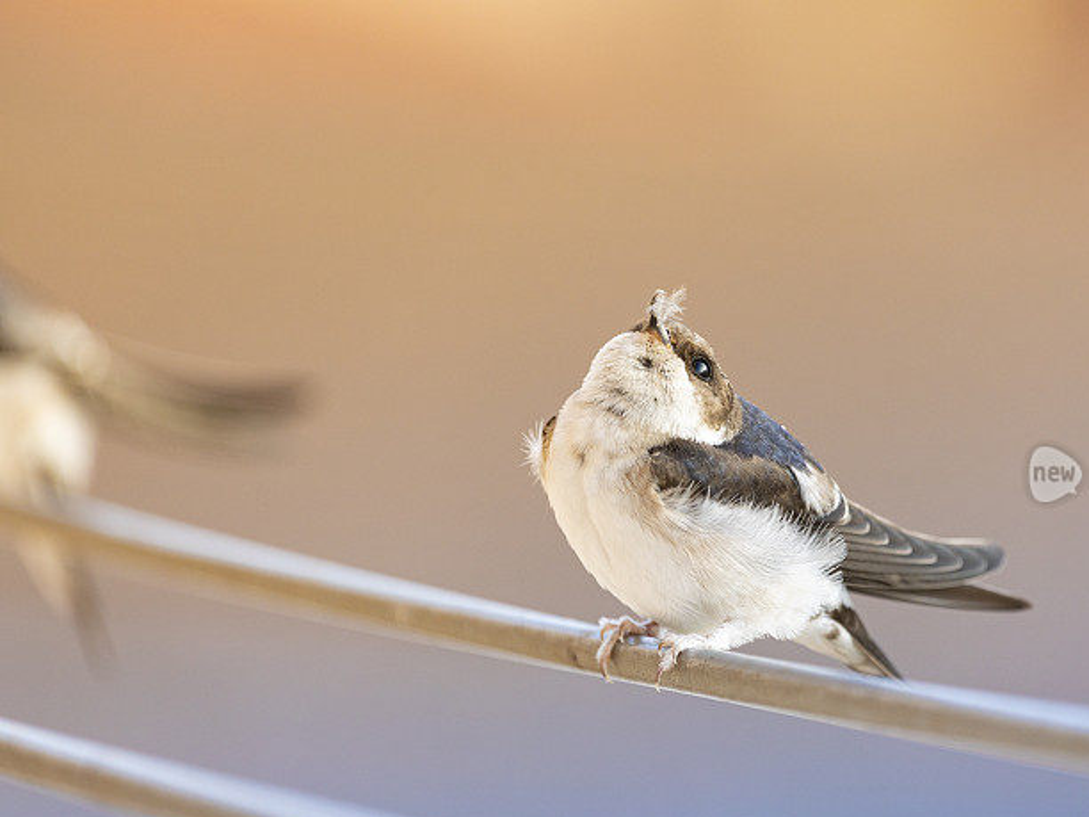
**Question:** So how far away from us is the bird at pixel (725,511) in this picture? In centimeters, please.
**Answer:** 45.5 cm.

**Question:** What's the distance from my viewpoint to the spot at pixel (710,420)? In centimeters, please.
**Answer:** 46.4 cm.

**Question:** Tell me the distance from the viewpoint to the spot at pixel (662,369). In centimeters, please.
**Answer:** 45.5 cm.

**Question:** Is the spot at pixel (629,522) more distant from the camera than 25 cm? True or false?
**Answer:** True.

**Question:** What's the z-distance of the spot at pixel (627,517) from the camera? In centimeters, please.
**Answer:** 45.0 cm.

**Question:** Please estimate how far the spot at pixel (629,522) lies from the bird at pixel (725,511). In centimeters, please.
**Answer:** 2.0 cm.

